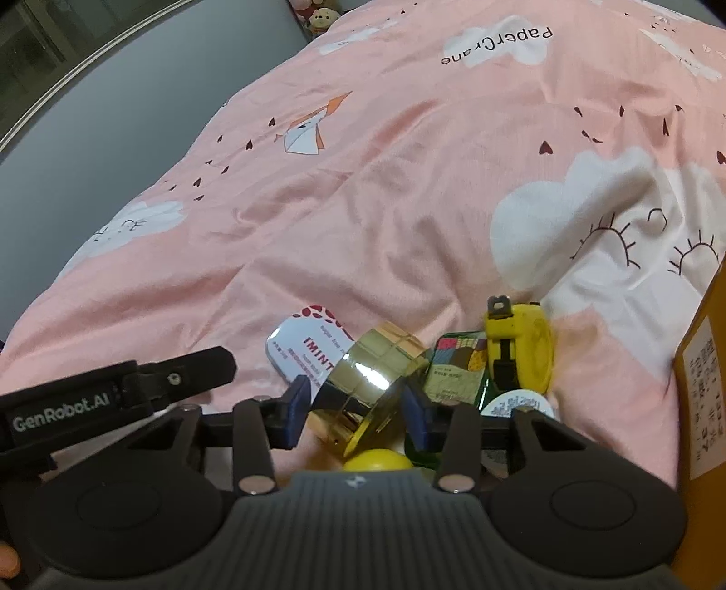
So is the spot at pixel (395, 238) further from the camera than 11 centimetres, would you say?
Yep
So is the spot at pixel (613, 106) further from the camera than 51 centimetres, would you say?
Nope
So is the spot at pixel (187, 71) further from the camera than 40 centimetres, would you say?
Yep
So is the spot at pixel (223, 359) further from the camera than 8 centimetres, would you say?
Yep
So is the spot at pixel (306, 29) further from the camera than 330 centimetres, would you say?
Nope
